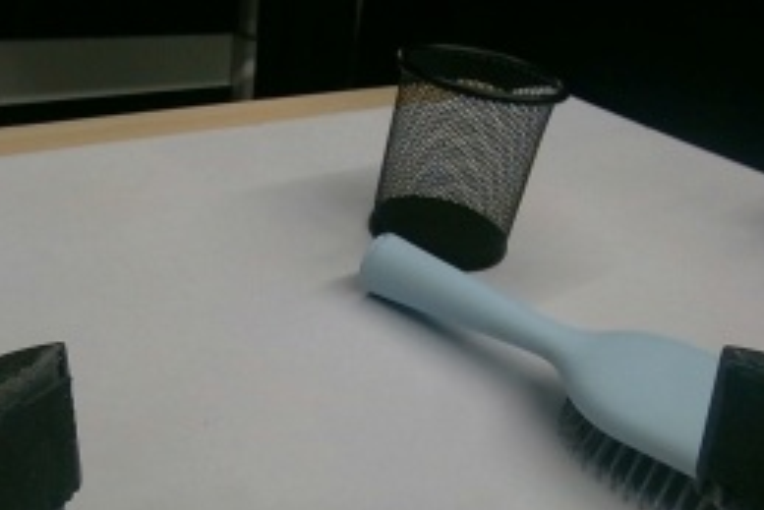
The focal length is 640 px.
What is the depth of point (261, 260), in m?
0.332
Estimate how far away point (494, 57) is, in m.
0.361
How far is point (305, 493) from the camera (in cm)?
21.7
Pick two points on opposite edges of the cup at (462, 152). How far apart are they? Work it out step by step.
True span ≈ 7.5 cm
Opposite edges: (391, 125), (526, 177)
Span in the image = √((526 - 391)² + (177 - 125)²) = 145 px
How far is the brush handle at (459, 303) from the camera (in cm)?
29.3
